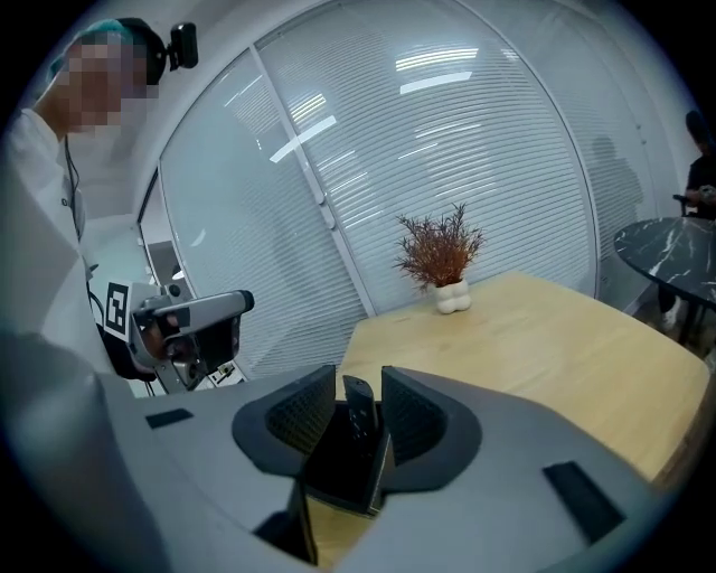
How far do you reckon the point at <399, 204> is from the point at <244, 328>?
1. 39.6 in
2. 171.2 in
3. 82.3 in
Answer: 1
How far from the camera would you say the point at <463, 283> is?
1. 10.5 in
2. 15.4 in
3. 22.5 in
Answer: 2
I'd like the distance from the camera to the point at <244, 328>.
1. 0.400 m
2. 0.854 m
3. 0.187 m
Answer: 2
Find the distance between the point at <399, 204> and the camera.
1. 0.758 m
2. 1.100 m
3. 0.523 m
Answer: 3
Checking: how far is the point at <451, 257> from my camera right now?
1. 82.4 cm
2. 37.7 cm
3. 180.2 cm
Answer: 2
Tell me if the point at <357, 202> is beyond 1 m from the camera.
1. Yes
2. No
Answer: 2
